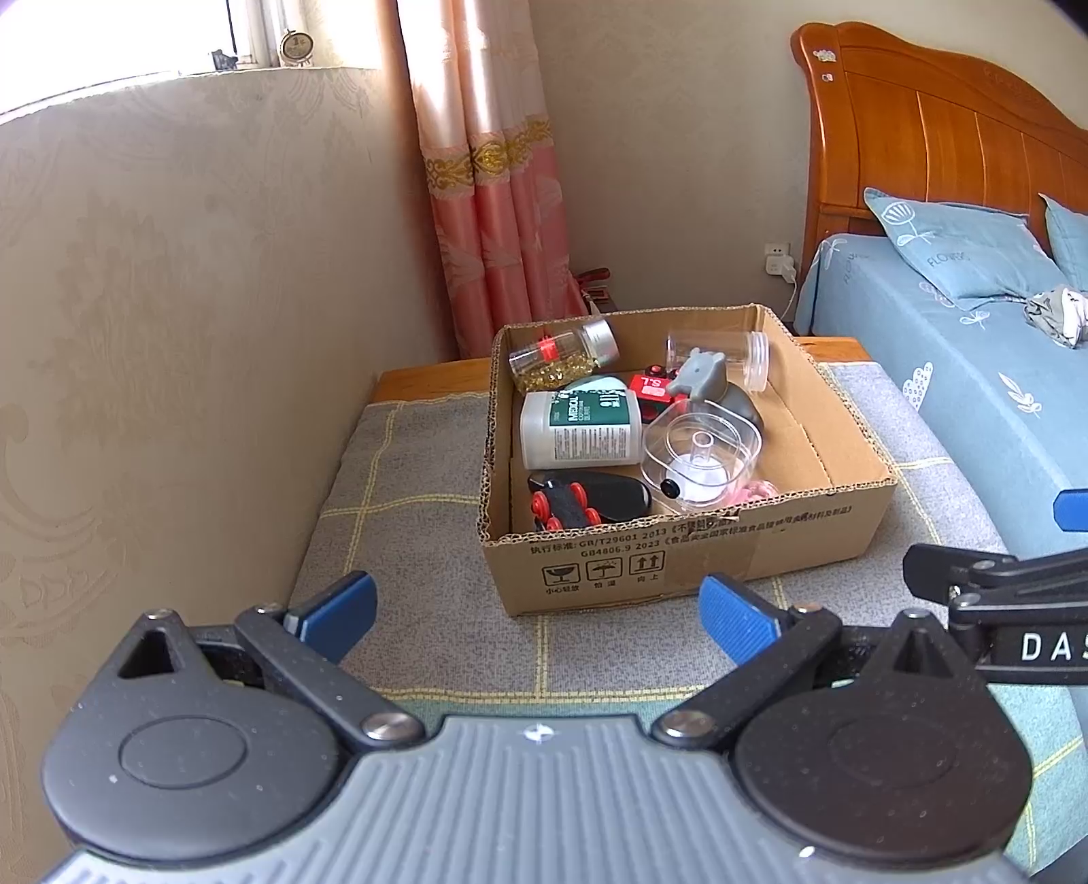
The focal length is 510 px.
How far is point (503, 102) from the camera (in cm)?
61.7
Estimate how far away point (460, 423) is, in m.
0.455
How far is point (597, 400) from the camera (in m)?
0.360
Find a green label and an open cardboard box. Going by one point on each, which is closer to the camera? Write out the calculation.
Green label: at (595, 411), depth ~ 35.0 cm
Open cardboard box: at (687, 565), depth ~ 28.0 cm
Comparison: 28.0 < 35.0
Closer to the camera: open cardboard box
